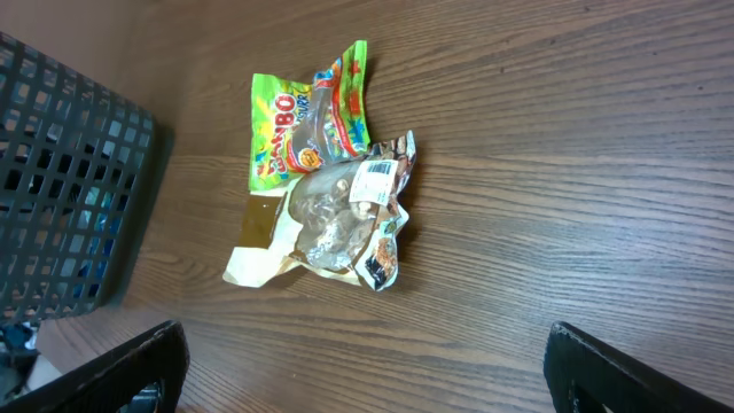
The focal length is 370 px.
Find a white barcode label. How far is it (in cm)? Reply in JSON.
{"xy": [373, 182], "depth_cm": 35.1}
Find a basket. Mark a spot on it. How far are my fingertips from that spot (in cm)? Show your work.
Where the fingertips would meet: pixel (362, 341), depth: about 9.5 cm
Basket: pixel (85, 143), depth: about 53.6 cm
Ahead = object depth - fingertip depth = 53.6 - 9.5 = 44.1 cm
Right of the fingertips: about -40.4 cm
Down from the fingertips: about -12.3 cm
Distance = sqrt(ahead^2 + right^2 + down^2) = sqrt(44.1^2 + (-40.4)^2 + (-12.3)^2) = 61.1 cm
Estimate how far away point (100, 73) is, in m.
0.93
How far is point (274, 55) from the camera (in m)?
0.55
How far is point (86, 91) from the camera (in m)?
0.53
